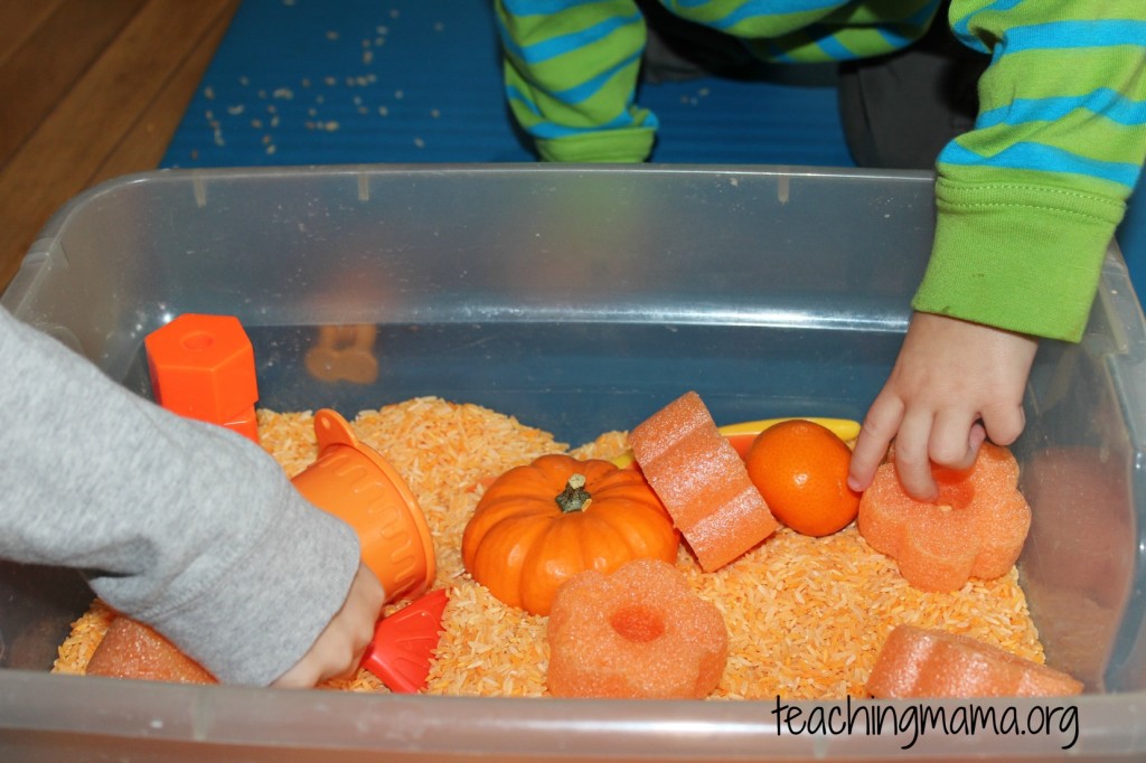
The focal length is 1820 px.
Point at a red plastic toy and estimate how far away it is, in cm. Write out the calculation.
Position in the image: (205, 371)
Opposite edges: (165, 326), (257, 440)
Size in the image = sqrt((257 - 165)**2 + (440 - 326)**2) = 146 px
Physical size ~ 6.3 cm
Depth = focal length * physical size / size in the image = 1820 * 6.3 / 146 = 78.5 cm
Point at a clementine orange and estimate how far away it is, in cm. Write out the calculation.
Position in the image: (804, 477)
Opposite edges: (768, 427), (842, 528)
Size in the image = sqrt((842 - 768)**2 + (528 - 427)**2) = 125 px
Physical size ~ 5.2 cm
Depth = focal length * physical size / size in the image = 1820 * 5.2 / 125 = 75.7 cm
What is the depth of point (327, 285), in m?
0.85
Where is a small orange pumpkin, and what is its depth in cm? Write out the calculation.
Position in the image: (563, 528)
Opposite edges: (462, 552), (661, 506)
Size in the image = sqrt((661 - 462)**2 + (552 - 506)**2) = 204 px
Physical size ~ 8.4 cm
Depth = focal length * physical size / size in the image = 1820 * 8.4 / 204 = 74.9 cm
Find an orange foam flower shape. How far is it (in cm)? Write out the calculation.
Position in the image: (635, 634)
Opposite edges: (547, 630), (726, 639)
Size in the image = sqrt((726 - 547)**2 + (639 - 630)**2) = 179 px
Physical size ~ 6.8 cm
Depth = focal length * physical size / size in the image = 1820 * 6.8 / 179 = 69.1 cm
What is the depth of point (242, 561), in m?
0.61
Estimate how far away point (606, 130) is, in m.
0.97
